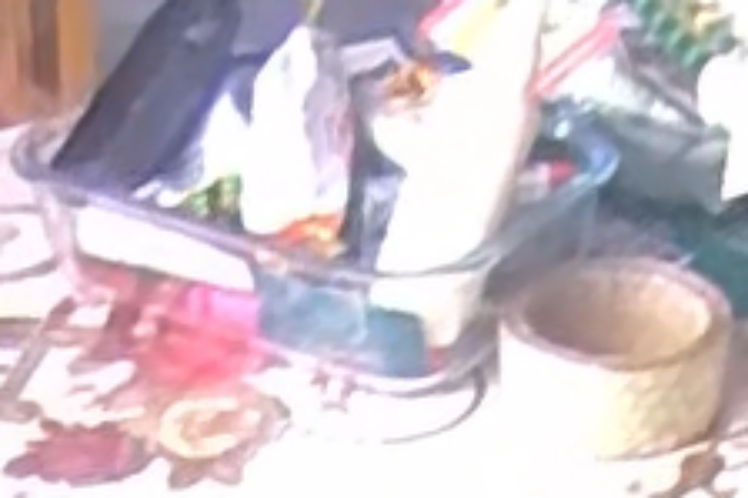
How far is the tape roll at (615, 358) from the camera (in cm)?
71.8
